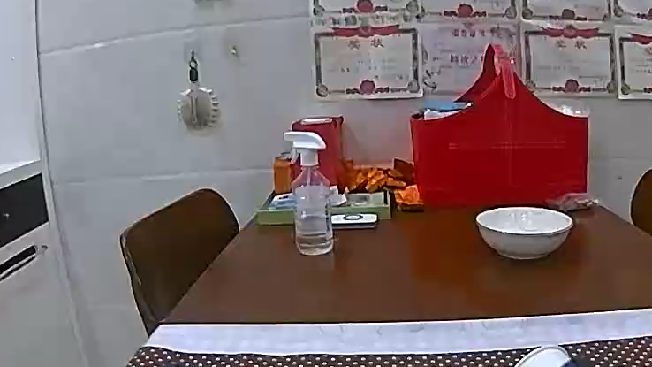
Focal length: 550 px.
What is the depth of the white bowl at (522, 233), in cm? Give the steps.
Real size ≈ 14.6 cm
Edges: (481, 233), (567, 233)
Size in the image = 567 − 481 = 86 px
Distance from the camera = focal length × real size ÷ size in the image = 550 × 14.6 ÷ 86 = 93.4 cm
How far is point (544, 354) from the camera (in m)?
0.46
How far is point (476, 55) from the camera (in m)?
1.34
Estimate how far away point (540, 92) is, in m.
1.37
